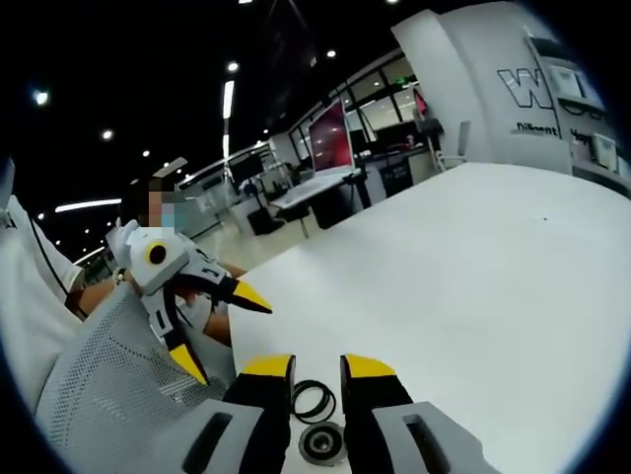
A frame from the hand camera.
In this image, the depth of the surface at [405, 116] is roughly 88.8 in.
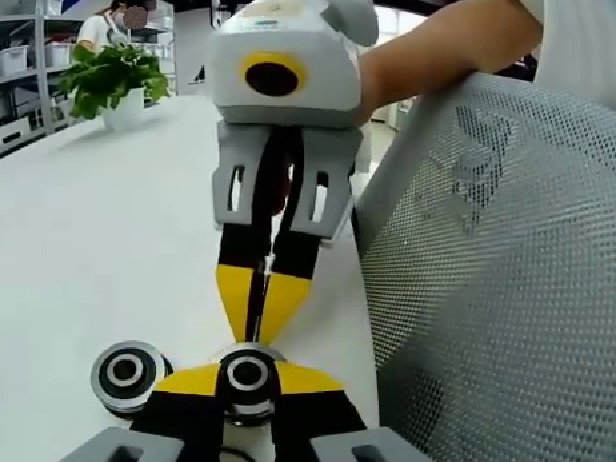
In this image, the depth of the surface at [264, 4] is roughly 3.8 in.
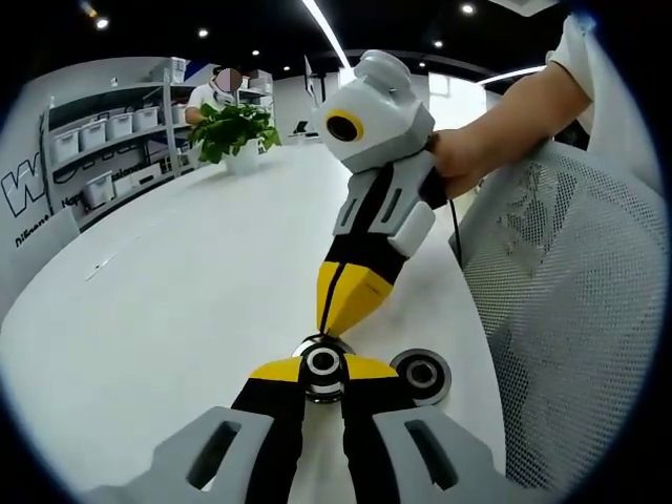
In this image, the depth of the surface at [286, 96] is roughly 174.7 in.
